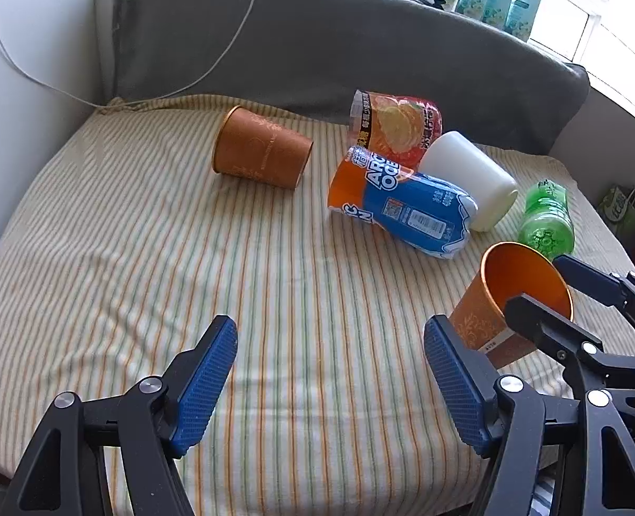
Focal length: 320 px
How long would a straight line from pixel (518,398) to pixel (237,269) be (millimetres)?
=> 216 millimetres
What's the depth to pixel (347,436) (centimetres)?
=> 17.5 centimetres
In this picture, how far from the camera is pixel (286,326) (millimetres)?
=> 220 millimetres
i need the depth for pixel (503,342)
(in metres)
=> 0.152 metres
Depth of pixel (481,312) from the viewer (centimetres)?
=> 15.8 centimetres
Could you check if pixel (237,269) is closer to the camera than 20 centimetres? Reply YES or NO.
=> NO
